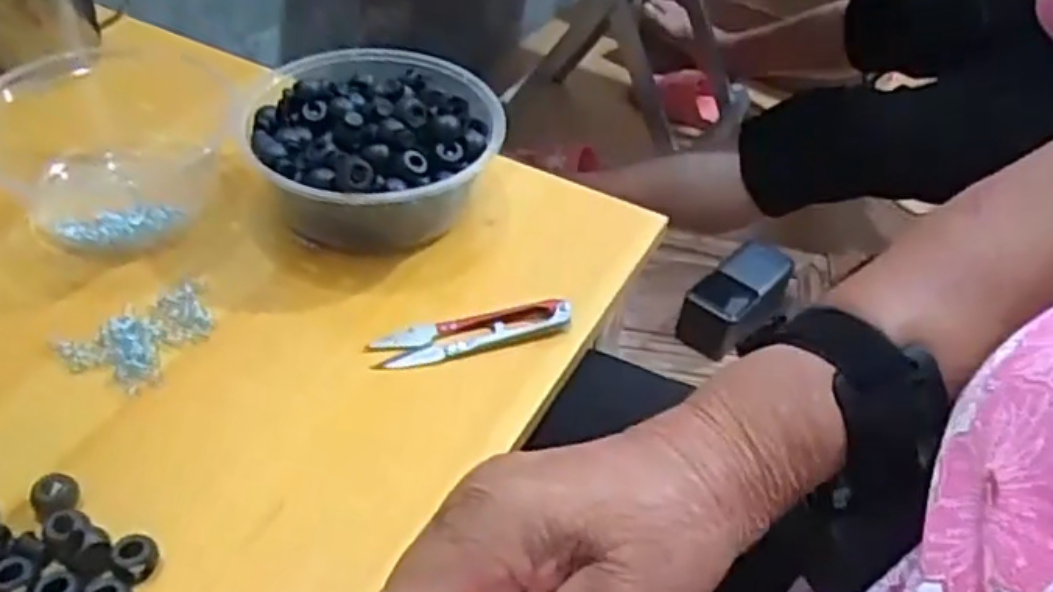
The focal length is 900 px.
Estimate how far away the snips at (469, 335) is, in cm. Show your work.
Endpoints: (370, 350), (572, 310)
Actual span ≈ 10.3 cm
Span in the image = √((572 − 370)² + (350 − 310)²) = 206 px
Distance = focal length × actual span ÷ span in the image = 900 × 10.3 ÷ 206 = 45.0 cm
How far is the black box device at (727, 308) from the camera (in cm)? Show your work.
Endpoints: (683, 344), (788, 255)
Actual span ≈ 13.2 cm
Span in the image = √((788 − 683)² + (344 − 255)²) = 138 px
Distance = focal length × actual span ÷ span in the image = 900 × 13.2 ÷ 138 = 86.1 cm
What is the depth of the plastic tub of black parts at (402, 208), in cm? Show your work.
Endpoints: (235, 130), (505, 130)
Actual span ≈ 15.2 cm
Span in the image = 505 − 235 = 270 px
Distance = focal length × actual span ÷ span in the image = 900 × 15.2 ÷ 270 = 50.7 cm
